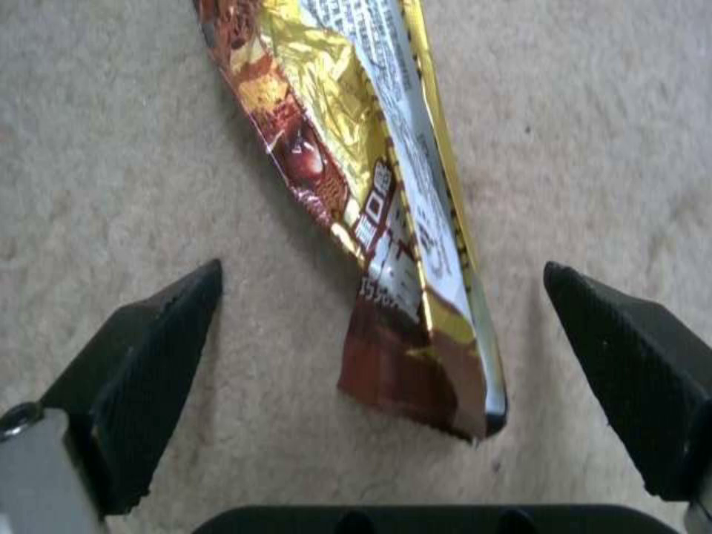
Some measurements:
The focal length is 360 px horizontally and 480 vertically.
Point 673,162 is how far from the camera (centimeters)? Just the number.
14.7

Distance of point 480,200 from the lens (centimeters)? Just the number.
14.0

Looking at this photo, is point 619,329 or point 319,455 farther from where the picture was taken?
point 319,455

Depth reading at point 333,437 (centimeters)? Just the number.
12.7

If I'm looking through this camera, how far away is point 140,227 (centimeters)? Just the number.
12.5

